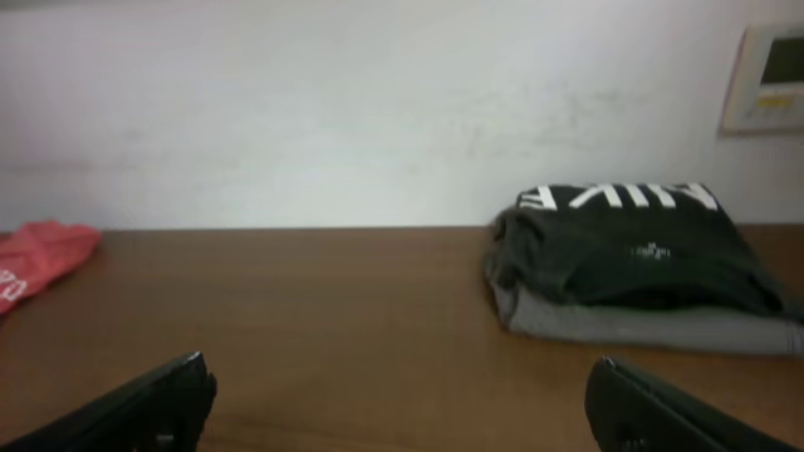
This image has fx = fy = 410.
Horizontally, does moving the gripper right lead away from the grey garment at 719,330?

No

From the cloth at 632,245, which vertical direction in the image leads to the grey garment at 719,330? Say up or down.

down

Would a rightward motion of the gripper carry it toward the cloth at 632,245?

Yes

